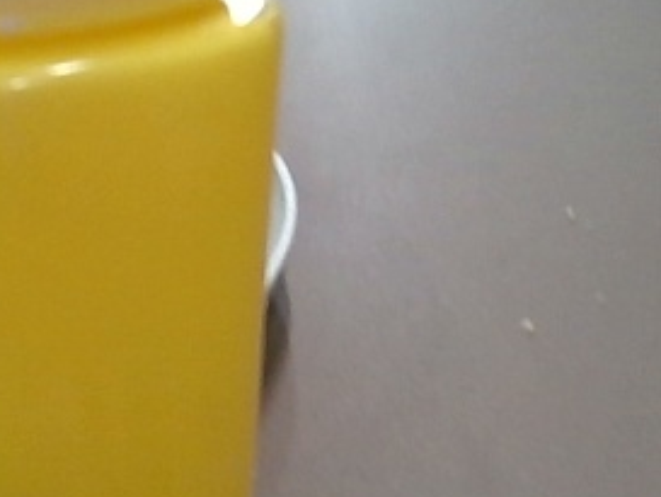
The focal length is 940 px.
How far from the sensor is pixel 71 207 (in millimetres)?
66

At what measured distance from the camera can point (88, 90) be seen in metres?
0.06

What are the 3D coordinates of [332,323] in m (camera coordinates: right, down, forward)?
(0.000, 0.021, 0.260)

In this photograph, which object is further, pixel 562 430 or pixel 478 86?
pixel 478 86

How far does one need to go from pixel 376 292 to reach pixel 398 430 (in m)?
0.06

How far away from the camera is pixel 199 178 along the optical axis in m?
0.07

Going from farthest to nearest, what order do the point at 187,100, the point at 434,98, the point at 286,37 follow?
the point at 286,37, the point at 434,98, the point at 187,100

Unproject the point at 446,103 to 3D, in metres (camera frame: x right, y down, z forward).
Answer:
(0.043, -0.055, 0.369)

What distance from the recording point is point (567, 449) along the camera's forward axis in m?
0.22

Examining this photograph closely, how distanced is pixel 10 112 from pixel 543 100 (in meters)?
0.32

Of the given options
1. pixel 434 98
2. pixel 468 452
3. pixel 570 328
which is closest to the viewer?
pixel 468 452

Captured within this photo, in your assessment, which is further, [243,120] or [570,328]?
[570,328]

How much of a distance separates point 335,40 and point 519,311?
0.21 m

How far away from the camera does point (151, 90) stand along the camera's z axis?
0.214 ft

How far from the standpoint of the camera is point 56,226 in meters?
0.07

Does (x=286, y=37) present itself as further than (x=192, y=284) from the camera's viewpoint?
Yes

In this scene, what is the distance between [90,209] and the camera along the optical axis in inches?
2.61

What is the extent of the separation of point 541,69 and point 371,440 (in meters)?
0.22

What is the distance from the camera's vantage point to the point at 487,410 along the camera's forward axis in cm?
23.0

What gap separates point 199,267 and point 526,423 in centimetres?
16.6

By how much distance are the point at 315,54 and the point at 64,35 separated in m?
0.36

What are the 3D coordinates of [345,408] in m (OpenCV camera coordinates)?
(0.003, 0.039, 0.232)

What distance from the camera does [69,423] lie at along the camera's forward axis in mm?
74
